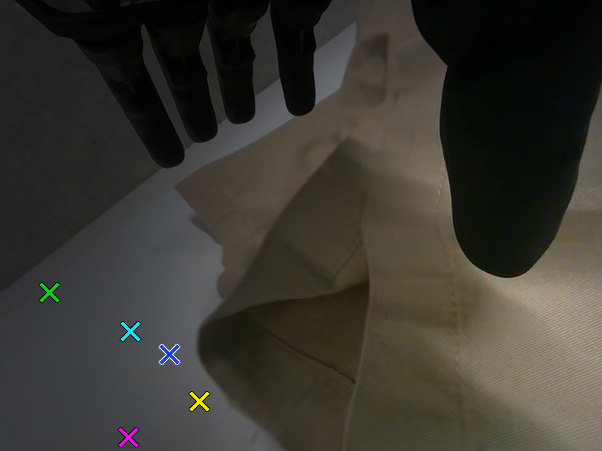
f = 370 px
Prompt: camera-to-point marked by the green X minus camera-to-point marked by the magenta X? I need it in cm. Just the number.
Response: 25.5

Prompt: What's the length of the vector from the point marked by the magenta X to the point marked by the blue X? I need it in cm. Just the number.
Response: 4.9

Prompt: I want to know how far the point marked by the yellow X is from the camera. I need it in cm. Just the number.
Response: 18.5

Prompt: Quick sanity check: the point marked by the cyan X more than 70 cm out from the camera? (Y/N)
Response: N

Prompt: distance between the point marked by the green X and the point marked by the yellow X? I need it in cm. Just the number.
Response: 36.5

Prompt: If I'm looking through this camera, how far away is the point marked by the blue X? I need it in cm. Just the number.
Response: 22.8

